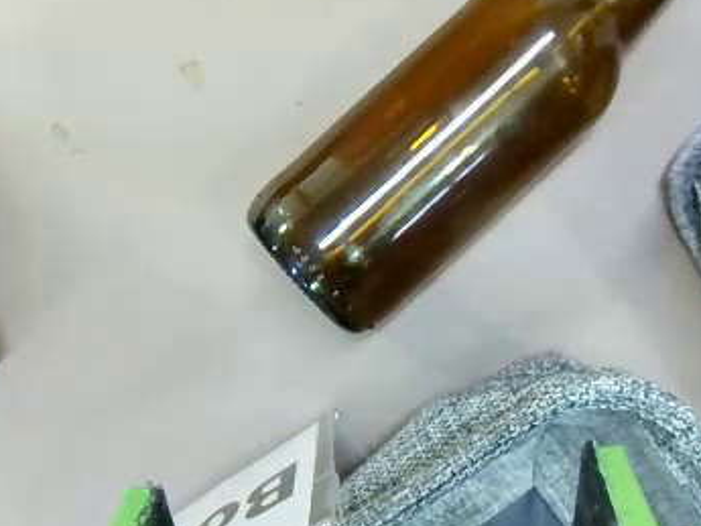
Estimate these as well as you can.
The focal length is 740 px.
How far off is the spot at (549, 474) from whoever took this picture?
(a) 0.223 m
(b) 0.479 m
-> (a) 0.223 m
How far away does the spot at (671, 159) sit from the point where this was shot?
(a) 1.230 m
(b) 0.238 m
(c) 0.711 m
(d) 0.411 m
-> (b) 0.238 m
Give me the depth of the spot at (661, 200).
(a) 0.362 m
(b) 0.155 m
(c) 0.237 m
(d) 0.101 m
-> (c) 0.237 m
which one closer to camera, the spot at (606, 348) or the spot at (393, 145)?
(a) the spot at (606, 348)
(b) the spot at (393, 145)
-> (b) the spot at (393, 145)
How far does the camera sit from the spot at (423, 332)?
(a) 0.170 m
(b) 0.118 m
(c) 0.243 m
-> (c) 0.243 m
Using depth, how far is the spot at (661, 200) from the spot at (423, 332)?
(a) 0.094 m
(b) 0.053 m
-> (a) 0.094 m
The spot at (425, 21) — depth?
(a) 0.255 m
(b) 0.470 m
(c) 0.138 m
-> (a) 0.255 m
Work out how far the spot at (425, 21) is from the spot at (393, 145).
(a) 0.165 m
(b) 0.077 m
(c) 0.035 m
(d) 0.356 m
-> (b) 0.077 m
